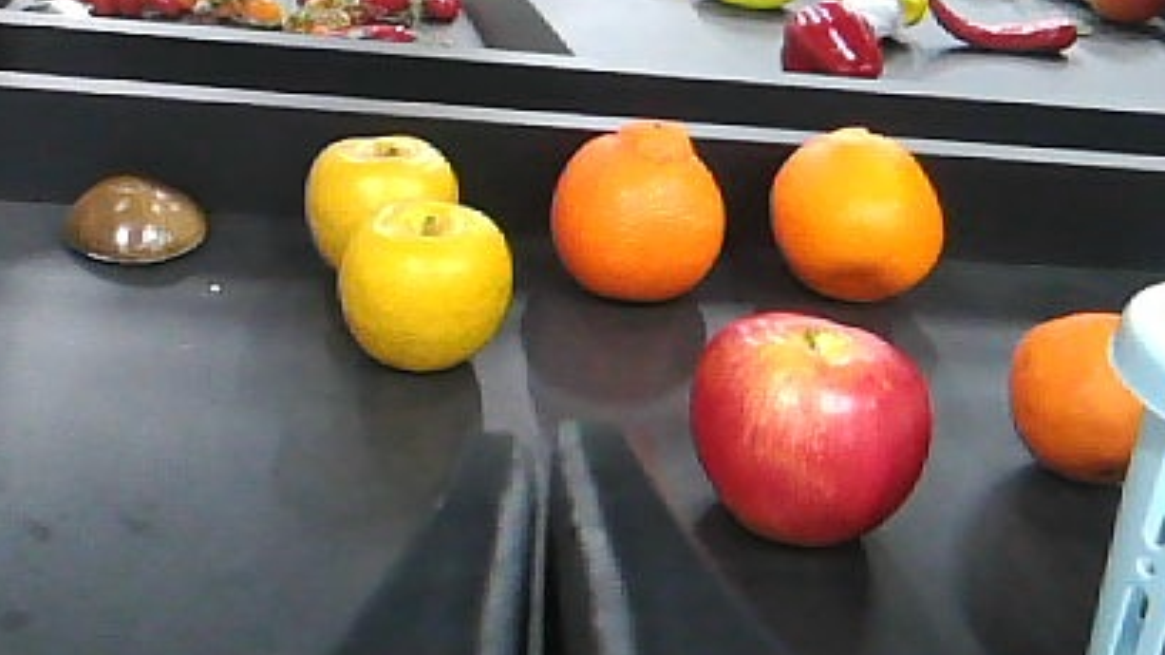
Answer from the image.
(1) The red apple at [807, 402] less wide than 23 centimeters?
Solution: yep
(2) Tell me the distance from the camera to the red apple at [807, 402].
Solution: roughly 55.2 centimeters
